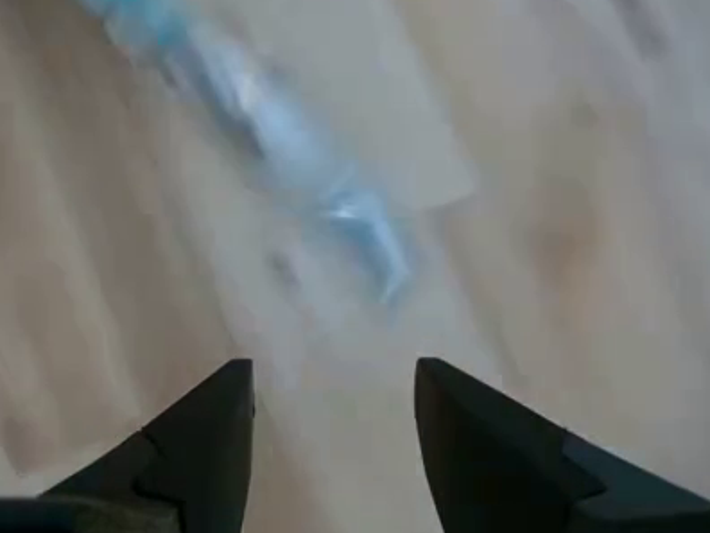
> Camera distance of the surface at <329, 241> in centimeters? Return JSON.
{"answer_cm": 19.6}
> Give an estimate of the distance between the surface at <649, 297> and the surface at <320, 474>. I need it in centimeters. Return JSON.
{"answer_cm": 12.7}
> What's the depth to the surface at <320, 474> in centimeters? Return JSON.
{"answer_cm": 18.3}
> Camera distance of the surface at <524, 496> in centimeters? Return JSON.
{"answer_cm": 6.9}
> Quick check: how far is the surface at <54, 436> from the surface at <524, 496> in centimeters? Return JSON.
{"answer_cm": 15.5}
